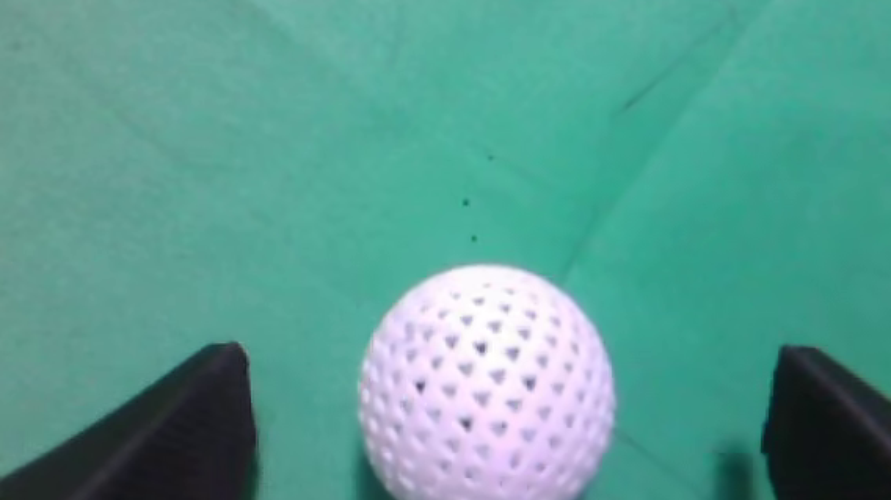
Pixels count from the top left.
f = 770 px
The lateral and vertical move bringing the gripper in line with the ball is 0.2 inches to the left and 0.3 inches up.
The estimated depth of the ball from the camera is 4.2 inches.
